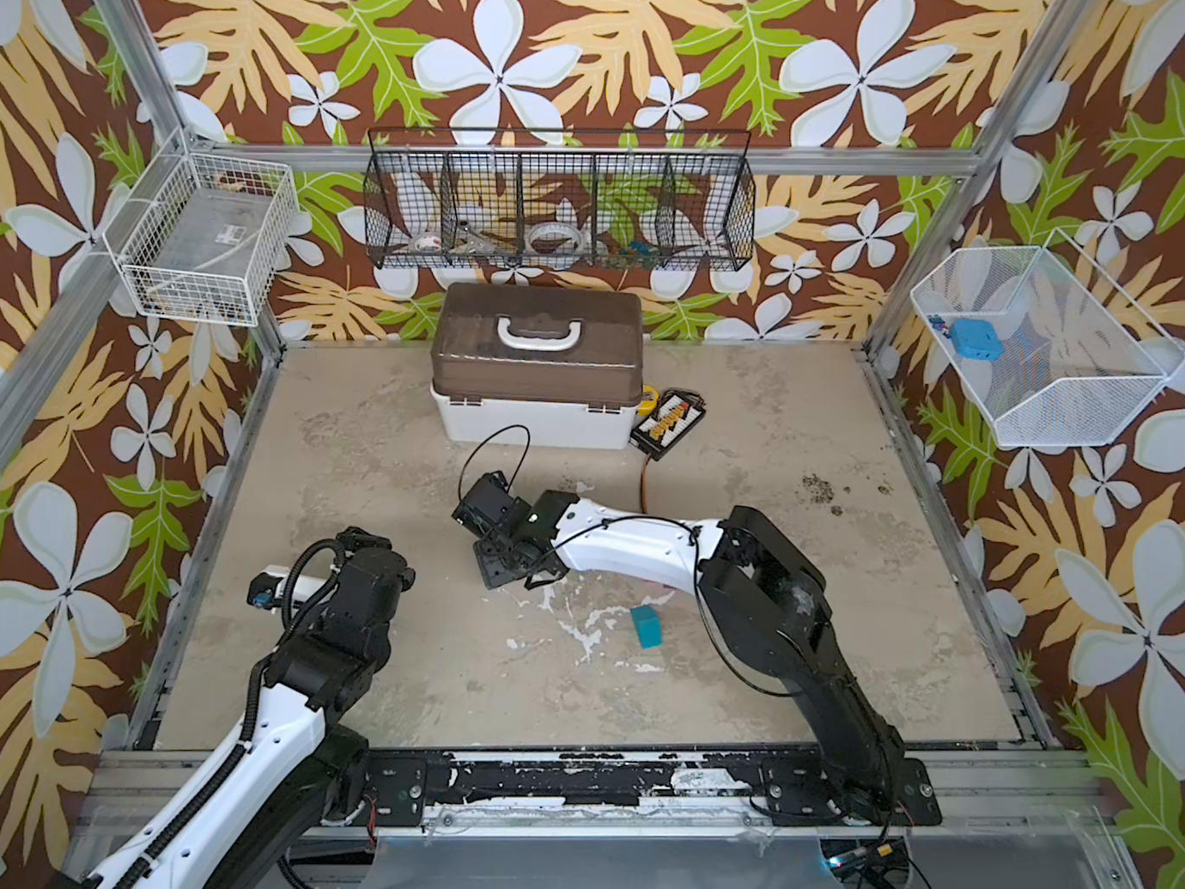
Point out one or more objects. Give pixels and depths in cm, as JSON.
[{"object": "black base rail", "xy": [722, 787], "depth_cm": 76.6}, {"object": "black battery pack", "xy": [677, 412], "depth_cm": 110.7}, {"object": "black wire basket", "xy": [448, 197], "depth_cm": 98.0}, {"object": "white box with brown lid", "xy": [511, 364], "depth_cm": 90.8}, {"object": "blue device in basket", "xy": [974, 338], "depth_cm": 87.4}, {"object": "teal rectangular block", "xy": [647, 624], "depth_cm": 87.8}]
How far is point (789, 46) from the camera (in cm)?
84.0
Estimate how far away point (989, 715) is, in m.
0.82
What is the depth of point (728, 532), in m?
0.55
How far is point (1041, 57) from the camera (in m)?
0.83
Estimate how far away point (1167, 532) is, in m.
0.67
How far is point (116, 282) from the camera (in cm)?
75.9
